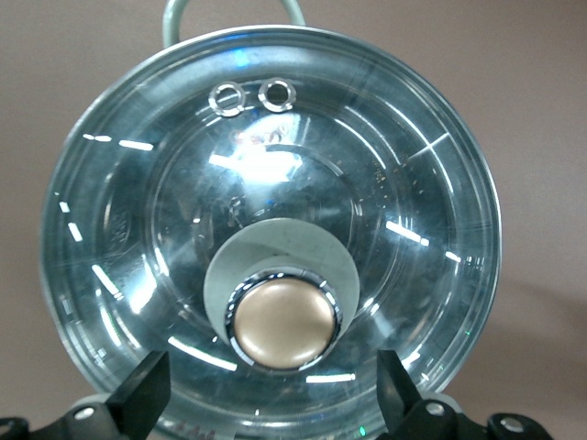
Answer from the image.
Is the gap between the fingertips and the round knob at pixel (282, 322) smaller than 1 inch?

no

